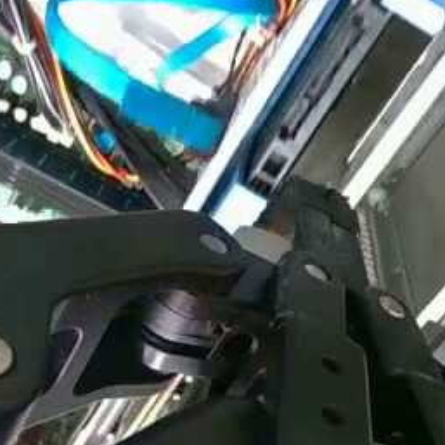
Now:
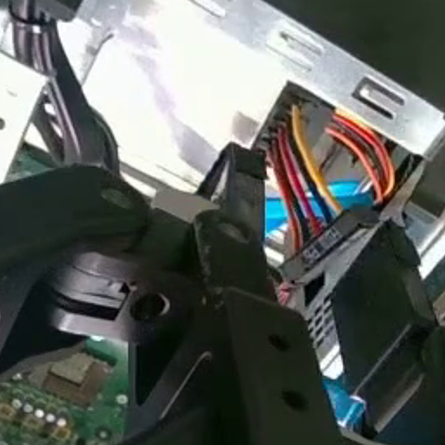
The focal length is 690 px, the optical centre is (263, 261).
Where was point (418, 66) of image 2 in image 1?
out of view
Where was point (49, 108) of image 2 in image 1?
out of view
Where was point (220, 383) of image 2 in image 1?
on the gripper
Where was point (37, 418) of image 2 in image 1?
out of view
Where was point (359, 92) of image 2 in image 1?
out of view
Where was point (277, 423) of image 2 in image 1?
on the gripper
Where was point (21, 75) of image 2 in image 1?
out of view
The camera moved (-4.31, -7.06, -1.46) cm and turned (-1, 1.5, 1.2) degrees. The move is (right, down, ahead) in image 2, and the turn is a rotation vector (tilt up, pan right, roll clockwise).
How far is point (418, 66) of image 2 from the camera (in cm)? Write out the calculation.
Match in image 1: out of view, so can't triangulate
Depth by eye ≈ 14.5 cm
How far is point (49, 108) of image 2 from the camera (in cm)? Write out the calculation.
Match in image 1: out of view, so can't triangulate
Depth by eye ≈ 20.8 cm
